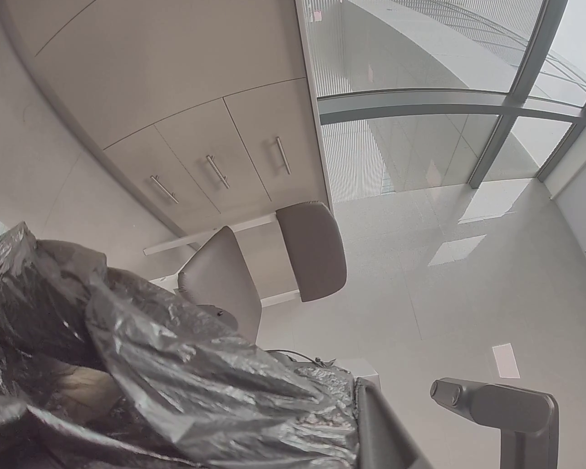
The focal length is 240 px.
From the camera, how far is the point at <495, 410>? 3.7 in from the camera.
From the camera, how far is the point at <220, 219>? 40.3 in from the camera.
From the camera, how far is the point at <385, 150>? 55.5 in from the camera.
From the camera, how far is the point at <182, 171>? 31.1 in from the camera.
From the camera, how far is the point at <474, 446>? 28.8 in from the camera.
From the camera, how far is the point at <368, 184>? 66.1 in from the camera.
